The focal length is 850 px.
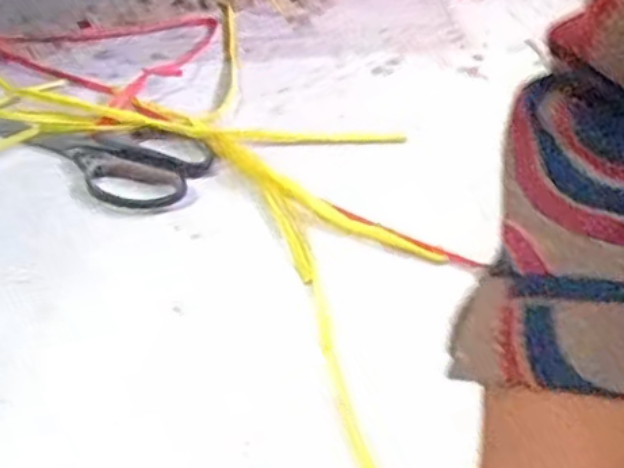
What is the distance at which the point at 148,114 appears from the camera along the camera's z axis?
0.657 meters

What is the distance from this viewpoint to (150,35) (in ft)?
2.543

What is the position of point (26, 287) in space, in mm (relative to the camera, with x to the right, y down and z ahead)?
(-179, 33, 533)

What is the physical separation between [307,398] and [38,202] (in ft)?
0.794

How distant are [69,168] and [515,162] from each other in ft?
1.414

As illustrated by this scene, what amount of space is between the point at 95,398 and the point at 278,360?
0.345 feet

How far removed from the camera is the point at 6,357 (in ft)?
1.614

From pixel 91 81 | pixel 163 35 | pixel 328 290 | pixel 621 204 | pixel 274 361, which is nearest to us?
pixel 621 204

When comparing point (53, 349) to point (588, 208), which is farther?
point (53, 349)

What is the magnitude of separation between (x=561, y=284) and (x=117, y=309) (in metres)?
0.354

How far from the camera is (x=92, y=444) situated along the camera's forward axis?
0.453m

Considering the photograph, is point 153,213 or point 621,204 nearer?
point 621,204

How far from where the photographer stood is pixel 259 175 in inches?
24.86

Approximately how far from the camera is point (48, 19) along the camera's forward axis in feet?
2.452

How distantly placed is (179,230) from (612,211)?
0.387 metres

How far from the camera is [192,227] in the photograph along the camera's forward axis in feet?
1.888

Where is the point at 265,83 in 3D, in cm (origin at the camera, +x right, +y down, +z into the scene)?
(-3.9, -12.9, 72.6)

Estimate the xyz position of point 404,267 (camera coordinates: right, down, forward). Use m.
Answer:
(0.061, 0.022, 0.566)

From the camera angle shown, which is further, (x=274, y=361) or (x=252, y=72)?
(x=252, y=72)

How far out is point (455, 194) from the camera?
2.245 ft

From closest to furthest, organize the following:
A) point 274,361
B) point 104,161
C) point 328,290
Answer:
point 274,361
point 328,290
point 104,161

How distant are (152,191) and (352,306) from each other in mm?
165

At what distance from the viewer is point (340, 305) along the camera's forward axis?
1.770ft
